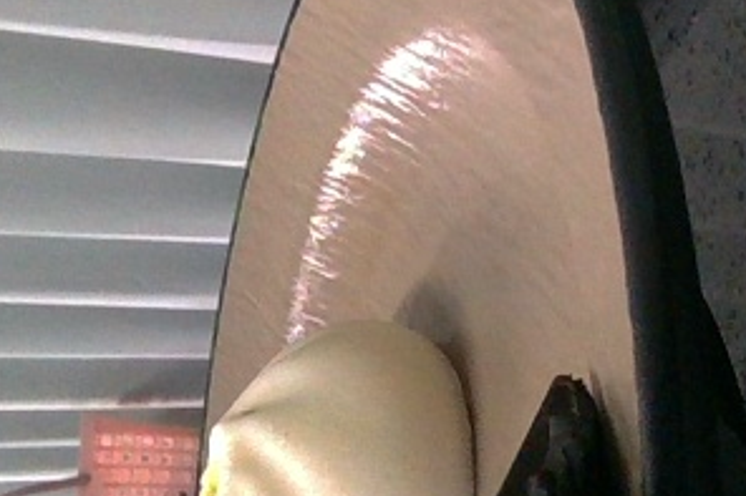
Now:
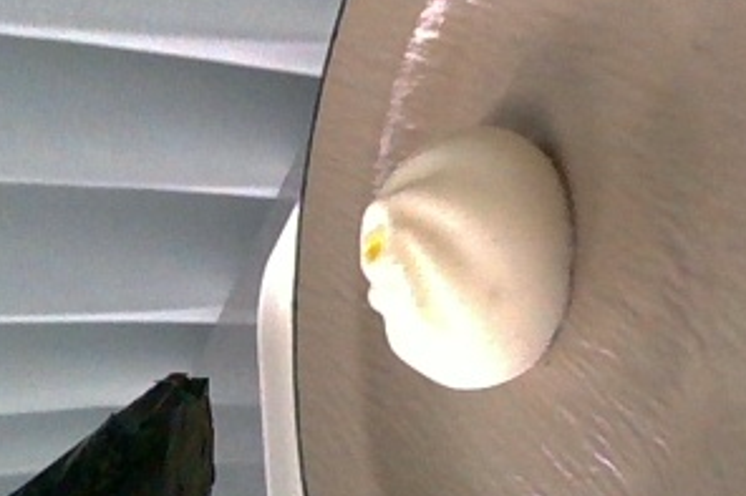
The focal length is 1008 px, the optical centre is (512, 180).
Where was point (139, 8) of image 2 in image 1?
out of view
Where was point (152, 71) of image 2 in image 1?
out of view
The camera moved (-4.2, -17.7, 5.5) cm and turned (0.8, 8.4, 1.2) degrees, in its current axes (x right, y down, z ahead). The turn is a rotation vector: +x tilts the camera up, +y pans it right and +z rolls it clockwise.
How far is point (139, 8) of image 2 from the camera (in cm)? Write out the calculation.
Match in image 1: out of view, so can't triangulate
Estimated depth ≈ 41.7 cm
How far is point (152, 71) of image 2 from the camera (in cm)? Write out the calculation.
Match in image 1: out of view, so can't triangulate
Estimated depth ≈ 50.0 cm
